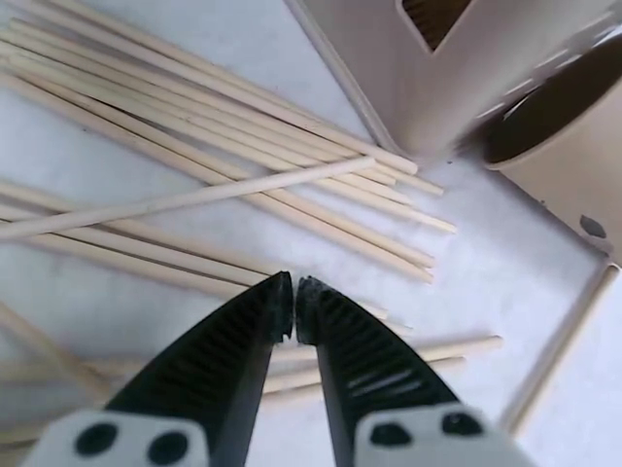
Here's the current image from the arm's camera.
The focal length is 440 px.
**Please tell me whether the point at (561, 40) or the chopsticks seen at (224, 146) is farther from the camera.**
The chopsticks seen at (224, 146).

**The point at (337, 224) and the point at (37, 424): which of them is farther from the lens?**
The point at (337, 224).

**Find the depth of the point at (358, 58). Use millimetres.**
Approximately 189 mm.

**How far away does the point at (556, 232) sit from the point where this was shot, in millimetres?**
Approximately 213 mm.

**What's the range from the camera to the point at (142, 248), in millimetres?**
Approximately 166 mm.

